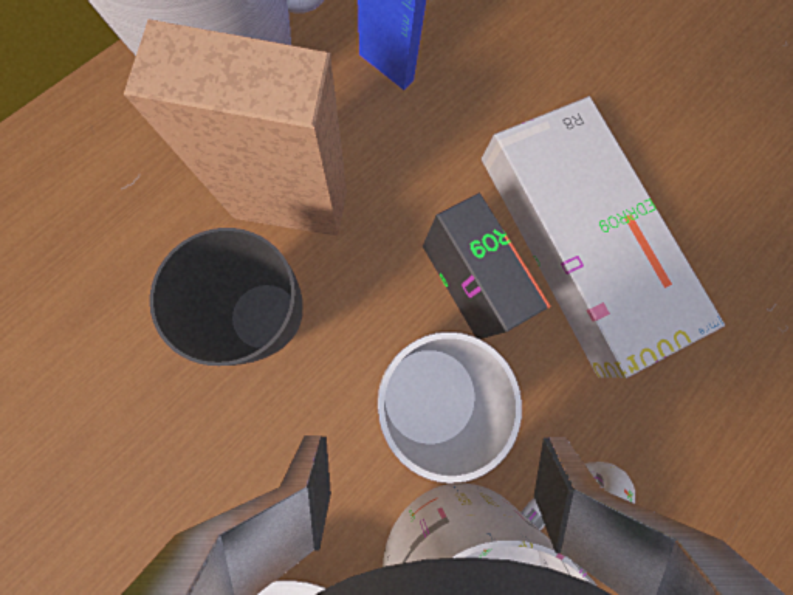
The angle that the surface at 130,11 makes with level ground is 88°.
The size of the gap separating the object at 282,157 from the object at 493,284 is 0.044 metres.
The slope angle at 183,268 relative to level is 87°.
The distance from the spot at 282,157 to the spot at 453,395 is 0.129 metres.
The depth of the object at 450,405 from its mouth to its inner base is 0.049 metres.
